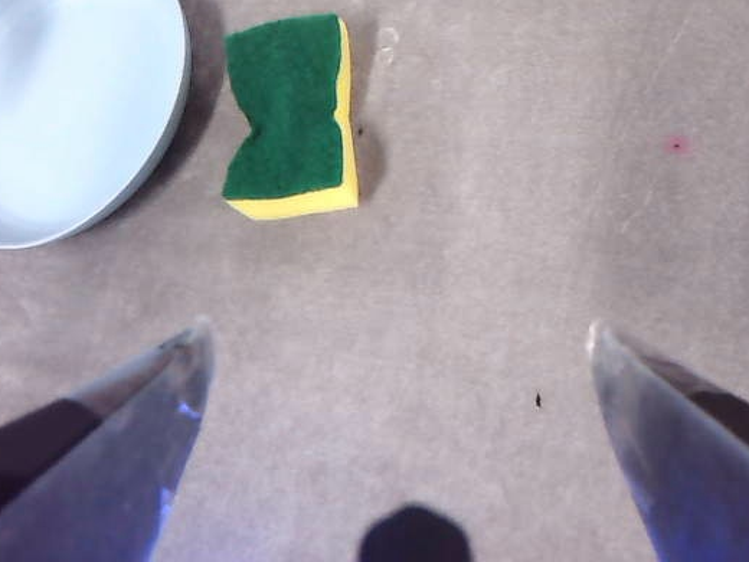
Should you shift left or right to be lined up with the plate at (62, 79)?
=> Left
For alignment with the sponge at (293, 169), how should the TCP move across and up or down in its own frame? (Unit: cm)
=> Left: 5.4 cm and down: 2.2 cm
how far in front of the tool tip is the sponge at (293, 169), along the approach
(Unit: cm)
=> 18.8 cm
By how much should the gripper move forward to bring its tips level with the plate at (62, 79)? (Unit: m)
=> 0.309 m
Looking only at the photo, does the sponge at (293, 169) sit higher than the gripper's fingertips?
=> Yes
